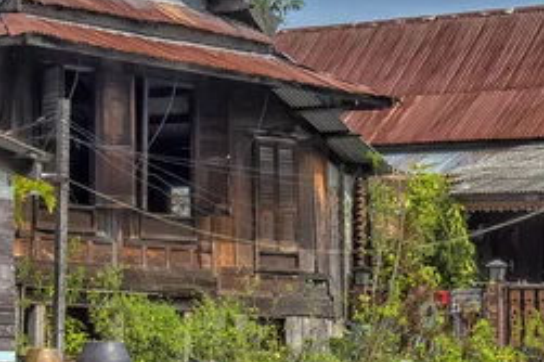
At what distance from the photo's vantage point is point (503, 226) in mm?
37349

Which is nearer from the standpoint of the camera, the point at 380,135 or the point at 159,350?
the point at 159,350

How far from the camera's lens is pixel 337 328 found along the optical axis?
114ft

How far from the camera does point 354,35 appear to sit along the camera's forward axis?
46.6 m

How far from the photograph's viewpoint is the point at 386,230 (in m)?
36.6

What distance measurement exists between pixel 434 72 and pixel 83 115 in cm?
1332

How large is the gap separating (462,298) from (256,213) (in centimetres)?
357

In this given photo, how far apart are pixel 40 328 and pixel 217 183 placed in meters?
5.38

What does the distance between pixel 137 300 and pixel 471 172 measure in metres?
11.2

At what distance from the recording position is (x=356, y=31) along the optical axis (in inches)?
1839

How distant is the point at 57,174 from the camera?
90.6 ft

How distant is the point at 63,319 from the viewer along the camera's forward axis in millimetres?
27796

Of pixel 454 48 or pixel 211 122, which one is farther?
pixel 454 48

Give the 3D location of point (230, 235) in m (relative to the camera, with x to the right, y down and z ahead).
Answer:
(-0.59, 0.77, 33.57)

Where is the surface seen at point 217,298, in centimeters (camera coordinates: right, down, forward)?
(-75, 162, 3268)

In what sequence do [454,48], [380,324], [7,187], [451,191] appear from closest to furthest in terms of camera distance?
[7,187] < [380,324] < [451,191] < [454,48]

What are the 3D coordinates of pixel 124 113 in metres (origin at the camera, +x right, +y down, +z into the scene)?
(-1.99, -0.91, 32.01)

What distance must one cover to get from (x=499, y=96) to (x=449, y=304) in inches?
411

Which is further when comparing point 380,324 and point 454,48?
point 454,48

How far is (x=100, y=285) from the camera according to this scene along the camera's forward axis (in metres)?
30.7

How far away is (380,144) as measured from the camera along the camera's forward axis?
139 feet

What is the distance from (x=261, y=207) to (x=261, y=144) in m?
0.93

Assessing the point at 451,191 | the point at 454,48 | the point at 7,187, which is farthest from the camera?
the point at 454,48
